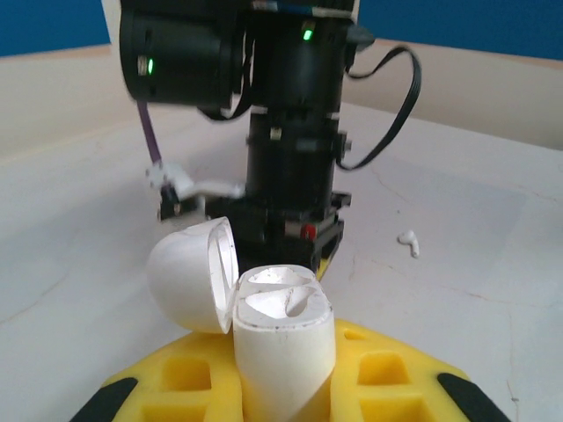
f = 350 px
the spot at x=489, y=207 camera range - 0.419 m
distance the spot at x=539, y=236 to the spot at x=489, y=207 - 0.061 m
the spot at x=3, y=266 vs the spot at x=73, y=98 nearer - the spot at x=3, y=266
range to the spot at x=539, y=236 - 0.374 m
